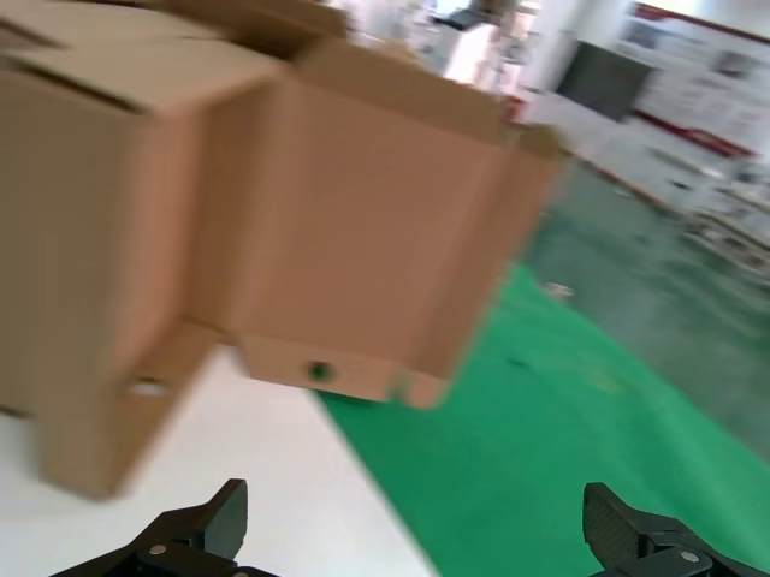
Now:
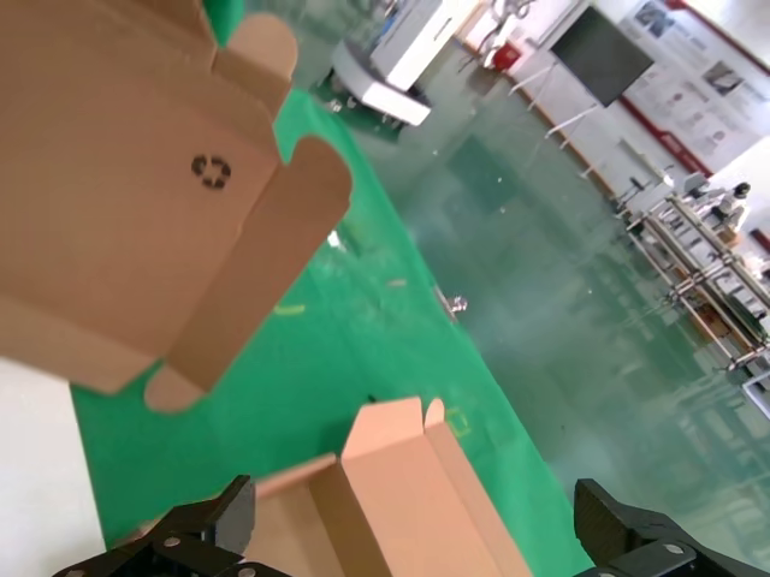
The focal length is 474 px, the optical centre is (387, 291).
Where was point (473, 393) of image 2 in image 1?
[603, 357]
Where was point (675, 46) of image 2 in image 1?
[673, 50]
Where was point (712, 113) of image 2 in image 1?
[733, 98]
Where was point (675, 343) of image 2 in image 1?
out of view
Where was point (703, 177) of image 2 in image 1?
[744, 158]
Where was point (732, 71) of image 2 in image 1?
[739, 55]
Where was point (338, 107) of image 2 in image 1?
hidden
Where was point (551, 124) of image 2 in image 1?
[575, 155]
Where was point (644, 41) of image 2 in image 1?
[641, 55]
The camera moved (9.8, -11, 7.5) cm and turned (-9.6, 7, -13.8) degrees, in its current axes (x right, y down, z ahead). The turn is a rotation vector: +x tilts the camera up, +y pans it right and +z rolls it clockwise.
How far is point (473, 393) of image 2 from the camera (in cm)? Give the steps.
Match in image 1: (603, 357)
Lens distortion: small
Corrected for the turn = (603, 357) rotated by (9.6, -7, 13.8) degrees = (523, 317)
Shift in y = 317 - 393 = -76 px
Pixels from centre = 317 - 291 = 26 px
Depth = (focal length * move down - pixels from centre * move ahead) / shift = (474 * (-11) - 26 * 7.5) / (-76) = (-5214 - 195) / (-76) = -5409 / (-76) = 71.2 cm
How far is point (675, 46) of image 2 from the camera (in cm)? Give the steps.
Match in image 1: (673, 50)
Lens distortion: small
Corrected for the turn = (673, 50) rotated by (9.6, -7, 13.8) degrees = (679, 37)
Shift in y = 37 - 46 = -9 px, too small to triangulate
Depth ~ 538.4 cm
